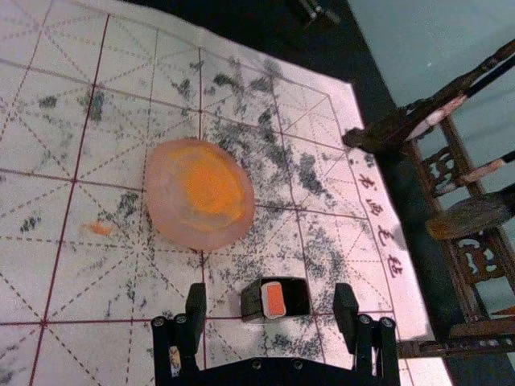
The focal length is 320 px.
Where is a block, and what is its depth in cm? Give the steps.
Position in the image: (275, 300)
Opposite edges: (269, 283), (276, 317)
Span in pixels = √((276 − 269)² + (317 − 283)²) = 35 px
True span ≈ 2.0 cm
Depth = focal length × true span ÷ span in pixels = 320 × 2.0 ÷ 35 = 18.3 cm
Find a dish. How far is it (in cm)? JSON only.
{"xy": [162, 202], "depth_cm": 24.7}
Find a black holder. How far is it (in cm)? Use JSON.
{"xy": [251, 302], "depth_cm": 23.5}
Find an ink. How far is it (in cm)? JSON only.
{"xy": [211, 189], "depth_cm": 26.9}
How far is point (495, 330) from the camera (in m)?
0.259
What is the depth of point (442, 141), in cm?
46.4
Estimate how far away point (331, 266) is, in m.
0.307
